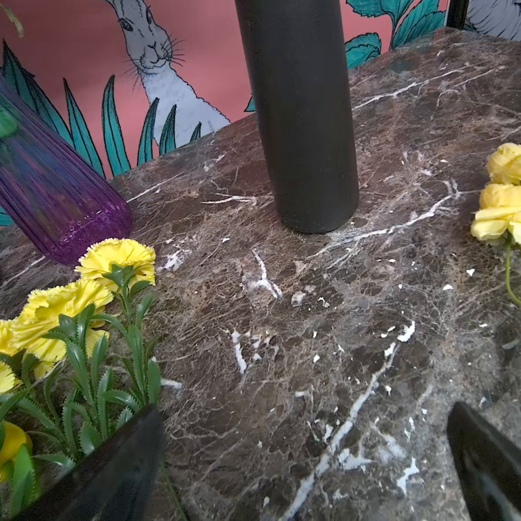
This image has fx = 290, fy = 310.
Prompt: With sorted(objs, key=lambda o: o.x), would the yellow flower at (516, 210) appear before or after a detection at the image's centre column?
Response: after

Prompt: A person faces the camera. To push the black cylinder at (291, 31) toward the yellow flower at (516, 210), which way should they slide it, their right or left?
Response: left

